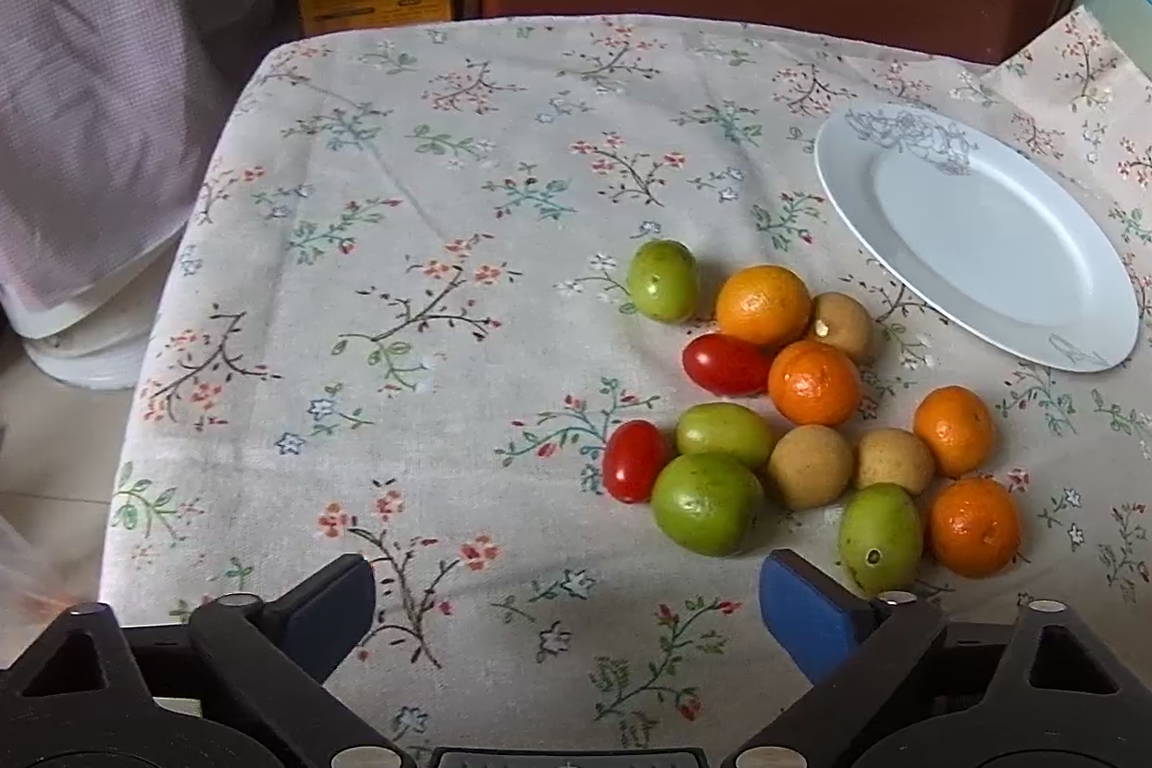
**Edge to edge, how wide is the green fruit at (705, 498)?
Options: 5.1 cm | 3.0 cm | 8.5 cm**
3.0 cm

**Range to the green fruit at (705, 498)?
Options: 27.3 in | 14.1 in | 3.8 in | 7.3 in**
7.3 in

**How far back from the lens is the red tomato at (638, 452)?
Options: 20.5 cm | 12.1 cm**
20.5 cm

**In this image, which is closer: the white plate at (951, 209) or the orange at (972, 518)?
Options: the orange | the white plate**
the orange

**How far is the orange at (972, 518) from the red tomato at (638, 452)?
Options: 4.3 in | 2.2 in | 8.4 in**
4.3 in

